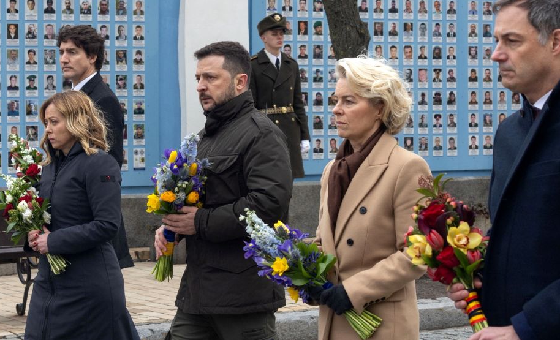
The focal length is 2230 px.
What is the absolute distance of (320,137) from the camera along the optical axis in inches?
1003

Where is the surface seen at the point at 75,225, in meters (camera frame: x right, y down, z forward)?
(-0.98, 0.27, 10.64)

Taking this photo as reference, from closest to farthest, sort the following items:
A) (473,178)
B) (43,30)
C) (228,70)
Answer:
(228,70) → (43,30) → (473,178)

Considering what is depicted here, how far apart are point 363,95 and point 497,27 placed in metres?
2.25

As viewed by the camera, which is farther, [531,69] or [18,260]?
[18,260]

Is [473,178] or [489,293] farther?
[473,178]

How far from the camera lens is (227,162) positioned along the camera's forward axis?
9626 mm

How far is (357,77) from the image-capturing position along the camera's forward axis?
8.24 meters

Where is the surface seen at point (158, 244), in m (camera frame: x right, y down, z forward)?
(-0.54, 0.33, 10.01)

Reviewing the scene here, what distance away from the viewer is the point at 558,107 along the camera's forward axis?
5.81m

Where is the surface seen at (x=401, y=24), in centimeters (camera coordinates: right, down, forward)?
(143, -171, 2626)

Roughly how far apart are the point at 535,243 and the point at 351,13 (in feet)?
47.0

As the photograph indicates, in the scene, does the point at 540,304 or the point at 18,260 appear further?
the point at 18,260

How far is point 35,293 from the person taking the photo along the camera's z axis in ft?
35.2

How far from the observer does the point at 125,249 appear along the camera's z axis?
42.8 feet

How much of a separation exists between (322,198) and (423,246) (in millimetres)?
2530

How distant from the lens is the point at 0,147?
72.5 ft

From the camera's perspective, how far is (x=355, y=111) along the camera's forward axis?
832 centimetres

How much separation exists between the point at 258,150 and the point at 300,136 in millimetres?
12382

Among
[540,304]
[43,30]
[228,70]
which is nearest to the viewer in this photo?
[540,304]

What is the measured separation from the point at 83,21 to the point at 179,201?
44.0 ft

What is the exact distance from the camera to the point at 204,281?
950 centimetres

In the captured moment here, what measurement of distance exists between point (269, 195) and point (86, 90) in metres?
3.89
